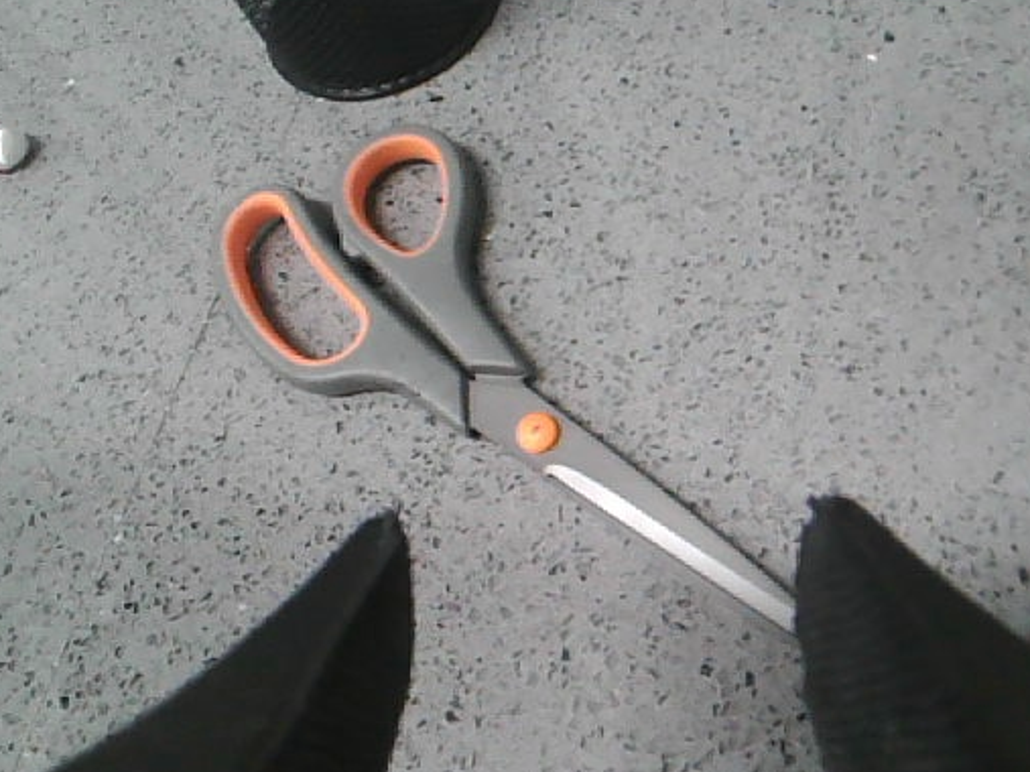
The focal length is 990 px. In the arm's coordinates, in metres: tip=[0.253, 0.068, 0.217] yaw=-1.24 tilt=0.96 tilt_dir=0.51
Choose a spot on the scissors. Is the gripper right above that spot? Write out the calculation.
Scissors: at (429, 342)
Spot straight below the gripper: (748, 737)
Error right in the image ≈ -0.070 m
Error up in the image ≈ 0.097 m
Image right, in the arm's axes = (cos(yaw), sin(yaw)) = (cos(-1.24), sin(-1.24)) = (0.325, -0.946)
Image up, in the arm's axes = (-sin(yaw), cos(yaw)) = (0.946, 0.325)
Move = error right × image right + error up × image up = -0.070 × (0.325, -0.946) + 0.097 × (0.946, 0.325) = (0.069, 0.098) m
New position = tip + move = (0.253, 0.068) + (0.069, 0.098) = (0.322, 0.166) m
Distance to move = √(0.069² + 0.098²) = 0.120 m
Lined up (within 0.02 m)? 0.120 ≥ 0.02, so no
